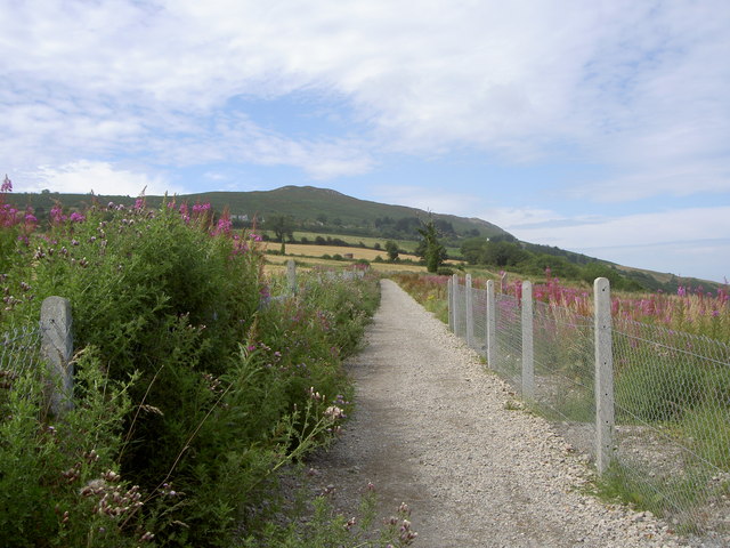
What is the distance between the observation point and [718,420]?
394 cm

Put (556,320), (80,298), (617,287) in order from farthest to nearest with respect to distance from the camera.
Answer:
(617,287), (556,320), (80,298)

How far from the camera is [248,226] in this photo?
247 inches

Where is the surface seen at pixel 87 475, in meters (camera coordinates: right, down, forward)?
(-1.11, 0.80, 2.51)

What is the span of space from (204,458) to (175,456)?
167mm

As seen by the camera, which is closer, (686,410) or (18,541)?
(18,541)

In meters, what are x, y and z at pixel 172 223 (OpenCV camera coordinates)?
(-1.29, -0.34, 4.21)

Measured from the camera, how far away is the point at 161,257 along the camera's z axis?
3.83 m

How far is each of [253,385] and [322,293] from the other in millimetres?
8679

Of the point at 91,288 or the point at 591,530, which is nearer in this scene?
the point at 91,288

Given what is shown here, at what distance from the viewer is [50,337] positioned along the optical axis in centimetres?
319

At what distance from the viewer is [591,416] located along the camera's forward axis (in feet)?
19.1

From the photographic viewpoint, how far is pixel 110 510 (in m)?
2.34

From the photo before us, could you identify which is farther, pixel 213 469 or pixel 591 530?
pixel 591 530

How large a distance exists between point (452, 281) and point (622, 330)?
497 inches

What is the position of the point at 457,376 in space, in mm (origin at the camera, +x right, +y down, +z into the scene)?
(1542, 1693, 10414)

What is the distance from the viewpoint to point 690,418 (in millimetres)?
4402

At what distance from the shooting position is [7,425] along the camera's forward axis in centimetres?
242

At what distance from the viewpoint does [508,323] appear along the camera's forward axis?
9.22 meters

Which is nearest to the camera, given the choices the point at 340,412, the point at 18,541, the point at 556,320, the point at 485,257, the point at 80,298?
the point at 18,541

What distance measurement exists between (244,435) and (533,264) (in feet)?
99.9

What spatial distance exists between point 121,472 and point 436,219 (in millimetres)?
46589

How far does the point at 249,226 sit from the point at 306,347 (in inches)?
54.7
